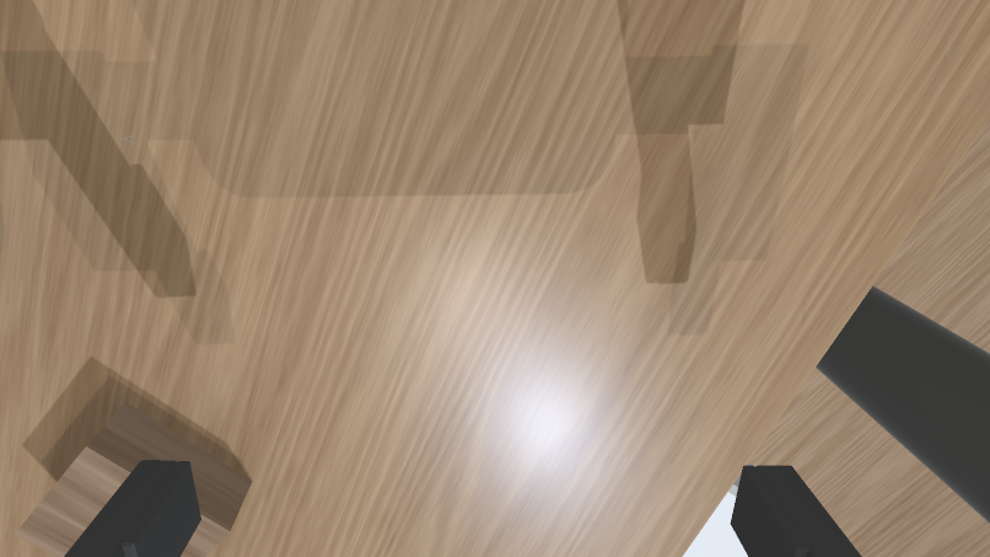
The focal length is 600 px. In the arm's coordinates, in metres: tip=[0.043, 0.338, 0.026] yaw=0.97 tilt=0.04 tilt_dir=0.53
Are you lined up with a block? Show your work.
Block: at (113, 466)
Where the gripper would land: (461, 378)
Offset right in the image ≈ -0.081 m
Offset up in the image ≈ -0.012 m
Image right, in the arm's axes = (cos(yaw), sin(yaw)) = (cos(0.97), sin(0.97)) = (0.565, 0.825)
Image up, in the arm's axes = (-sin(yaw), cos(yaw)) = (-0.825, 0.565)
Move = offset right × image right + offset up × image up = -0.081 × (0.565, 0.825) + (-0.012) × (-0.825, 0.565) = (-0.036, -0.074) m
Goal = tip + move = (0.043, 0.338) + (-0.036, -0.074) = (0.007, 0.264) m
Length of the move = √((-0.036)² + (-0.074)²) = 0.082 m
Lined up (within 0.02 m)? 0.082 ≥ 0.02, so no
